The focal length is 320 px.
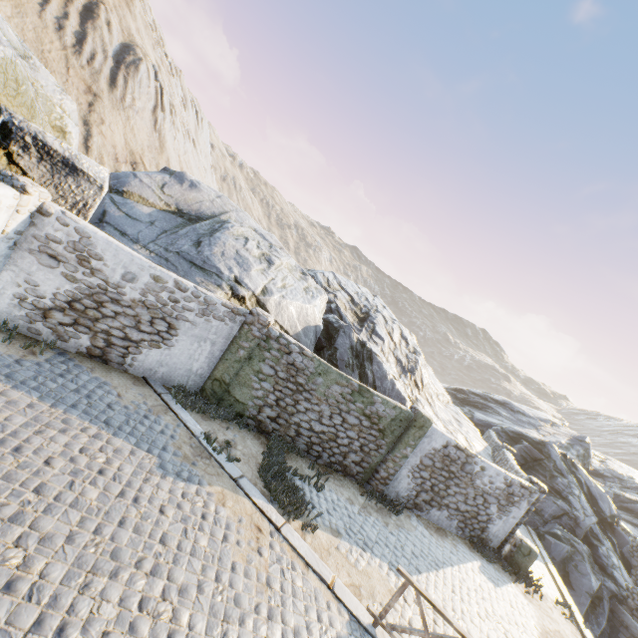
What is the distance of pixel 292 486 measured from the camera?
8.08 m

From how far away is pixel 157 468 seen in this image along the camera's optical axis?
640 cm

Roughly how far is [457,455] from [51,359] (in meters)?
12.2

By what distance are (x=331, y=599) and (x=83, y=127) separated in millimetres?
30136

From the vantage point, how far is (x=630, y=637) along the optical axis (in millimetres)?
14672

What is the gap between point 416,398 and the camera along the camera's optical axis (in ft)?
57.4

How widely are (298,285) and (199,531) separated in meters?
9.35

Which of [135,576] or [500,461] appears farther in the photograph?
[500,461]

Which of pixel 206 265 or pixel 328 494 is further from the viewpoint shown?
pixel 206 265

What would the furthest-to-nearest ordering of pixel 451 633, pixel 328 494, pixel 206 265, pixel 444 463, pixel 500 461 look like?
pixel 500 461 → pixel 444 463 → pixel 206 265 → pixel 328 494 → pixel 451 633

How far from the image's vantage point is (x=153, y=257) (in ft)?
30.9

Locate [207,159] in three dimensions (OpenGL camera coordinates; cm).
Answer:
(-2291, 3277, -6575)

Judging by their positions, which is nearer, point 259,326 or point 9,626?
point 9,626

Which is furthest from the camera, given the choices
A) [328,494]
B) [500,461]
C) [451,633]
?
[500,461]

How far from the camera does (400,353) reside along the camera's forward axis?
1933 cm

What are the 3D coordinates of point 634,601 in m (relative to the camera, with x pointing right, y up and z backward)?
(15.18, -13.60, -15.35)

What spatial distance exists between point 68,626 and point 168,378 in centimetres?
594

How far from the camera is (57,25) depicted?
23469mm

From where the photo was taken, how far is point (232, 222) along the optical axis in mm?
13359

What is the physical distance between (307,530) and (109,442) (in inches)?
185

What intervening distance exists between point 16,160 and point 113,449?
693 centimetres

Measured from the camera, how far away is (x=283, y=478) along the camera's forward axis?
8398mm

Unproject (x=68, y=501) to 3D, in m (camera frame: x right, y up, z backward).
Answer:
(-3.81, -2.78, -4.85)
